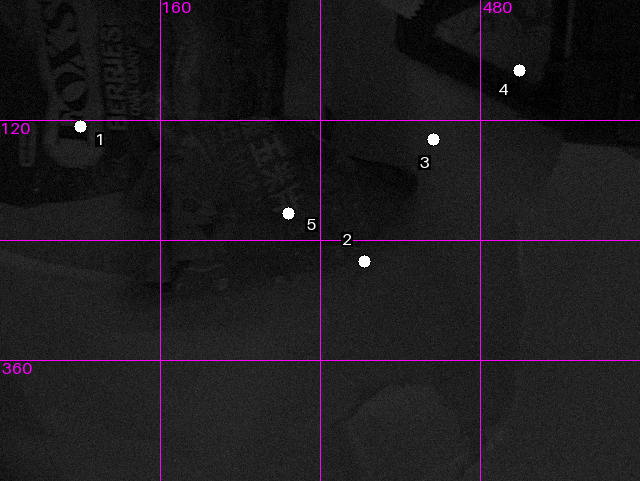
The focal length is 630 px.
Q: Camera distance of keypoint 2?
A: About 299 millimetres.
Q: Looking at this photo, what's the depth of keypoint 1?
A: About 319 millimetres.
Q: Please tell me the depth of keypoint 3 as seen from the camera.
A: About 225 millimetres.
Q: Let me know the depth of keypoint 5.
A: About 312 millimetres.
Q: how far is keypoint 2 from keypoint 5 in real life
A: About 43 millimetres.
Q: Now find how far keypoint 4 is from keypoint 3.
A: About 40 millimetres.
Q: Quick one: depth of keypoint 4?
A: About 199 millimetres.
